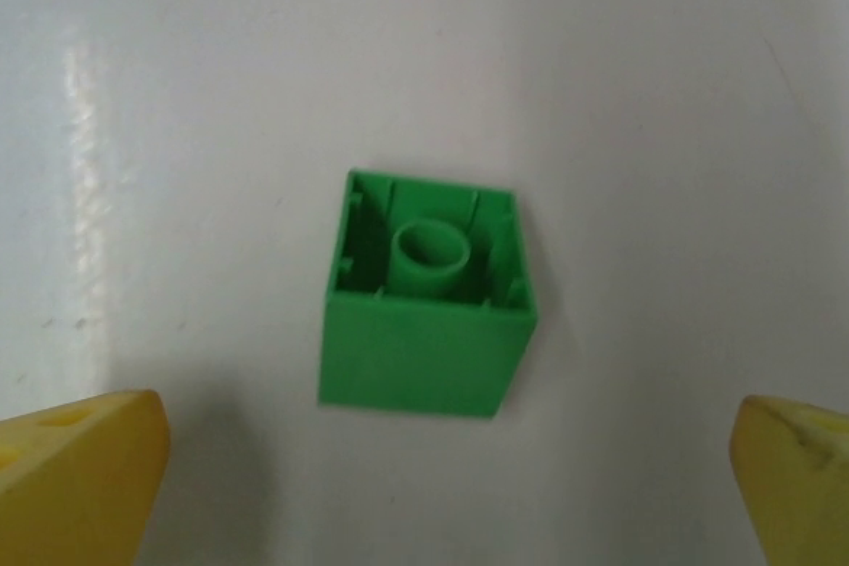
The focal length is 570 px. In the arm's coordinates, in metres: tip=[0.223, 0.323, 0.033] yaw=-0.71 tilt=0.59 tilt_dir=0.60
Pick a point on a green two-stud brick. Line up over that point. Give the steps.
Green two-stud brick: pixel (428, 308)
Where the gripper would land: (451, 420)
Gap right in the image ~ -0.006 m
Gap up in the image ~ 0.019 m
Image right, in the arm's axes = (cos(yaw), sin(yaw)) = (cos(-0.71), sin(-0.71)) = (0.758, -0.652)
Image up, in the arm's axes = (-sin(yaw), cos(yaw)) = (0.652, 0.758)
Move = gap right * image right + gap up * image up = -0.006 * (0.758, -0.652) + 0.019 * (0.652, 0.758) = (0.008, 0.018) m
Target = tip + move = (0.223, 0.323) + (0.008, 0.018) = (0.231, 0.341) m
Distance to move = sqrt(0.008**2 + 0.018**2) = 0.01970 m
Lined up before moving (within 0.02 m)? 0.01970 < 0.02, so yes
